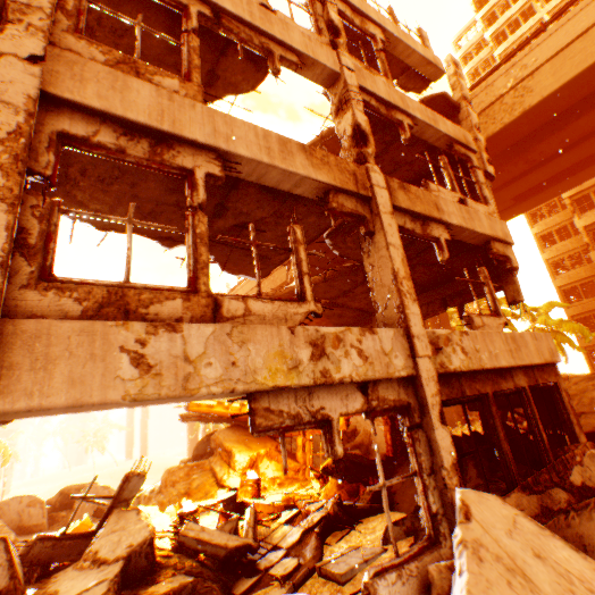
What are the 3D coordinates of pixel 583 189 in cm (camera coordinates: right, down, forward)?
(2435, -925, 2903)

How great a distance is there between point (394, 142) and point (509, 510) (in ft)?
28.0

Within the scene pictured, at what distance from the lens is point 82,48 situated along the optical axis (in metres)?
4.10

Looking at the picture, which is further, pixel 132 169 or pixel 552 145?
pixel 552 145

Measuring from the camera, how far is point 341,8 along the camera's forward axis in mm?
8448

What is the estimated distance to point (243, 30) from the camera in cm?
591

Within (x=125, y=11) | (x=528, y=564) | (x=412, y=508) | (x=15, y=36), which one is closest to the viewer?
(x=528, y=564)

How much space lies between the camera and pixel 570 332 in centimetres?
2577

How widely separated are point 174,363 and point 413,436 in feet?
11.0

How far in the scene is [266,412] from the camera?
387 cm

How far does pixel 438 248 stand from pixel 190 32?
5.68m

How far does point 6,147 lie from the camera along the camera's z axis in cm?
317

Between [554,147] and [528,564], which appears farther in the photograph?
[554,147]

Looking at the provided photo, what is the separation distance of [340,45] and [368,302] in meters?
7.61

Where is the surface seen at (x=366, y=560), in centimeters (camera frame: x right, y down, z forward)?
(112, 414, 604)

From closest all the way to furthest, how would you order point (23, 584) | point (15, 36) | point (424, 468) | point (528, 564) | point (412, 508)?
point (528, 564)
point (15, 36)
point (424, 468)
point (23, 584)
point (412, 508)

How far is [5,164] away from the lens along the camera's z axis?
3.13 meters

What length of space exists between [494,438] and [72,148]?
7169mm

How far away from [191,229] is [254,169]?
149cm

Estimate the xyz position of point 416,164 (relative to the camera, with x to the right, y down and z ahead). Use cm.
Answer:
(356, -398, 1036)

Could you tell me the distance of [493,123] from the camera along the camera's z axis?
60.5 ft

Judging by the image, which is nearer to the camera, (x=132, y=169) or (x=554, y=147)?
(x=132, y=169)

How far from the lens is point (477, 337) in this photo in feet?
21.1
